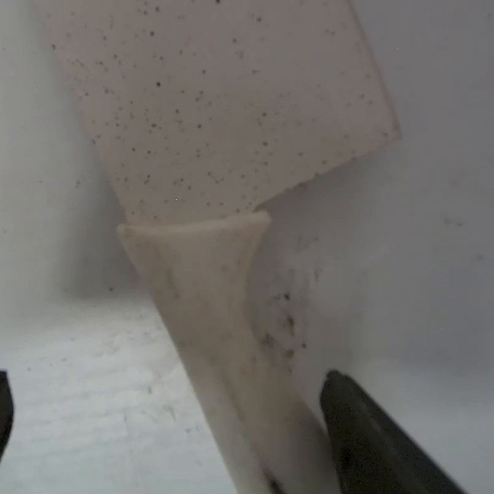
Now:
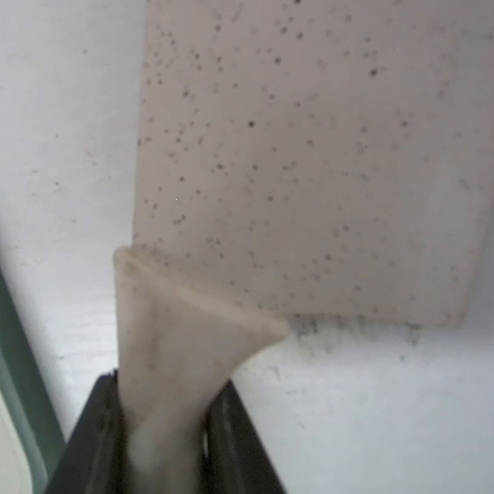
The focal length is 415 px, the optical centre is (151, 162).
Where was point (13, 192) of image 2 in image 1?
out of view
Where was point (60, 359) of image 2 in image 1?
out of view
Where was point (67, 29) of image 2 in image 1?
out of view
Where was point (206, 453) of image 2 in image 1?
moved
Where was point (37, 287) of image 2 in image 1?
out of view
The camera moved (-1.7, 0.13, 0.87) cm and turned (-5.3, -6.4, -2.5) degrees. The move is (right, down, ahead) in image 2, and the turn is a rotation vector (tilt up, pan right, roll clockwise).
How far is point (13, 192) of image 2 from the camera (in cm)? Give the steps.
In image 1: out of view, so can't triangulate
Depth by eye ~ 12.0 cm
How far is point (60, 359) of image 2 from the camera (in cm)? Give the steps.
In image 1: out of view, so can't triangulate
Depth by eye ~ 12.7 cm
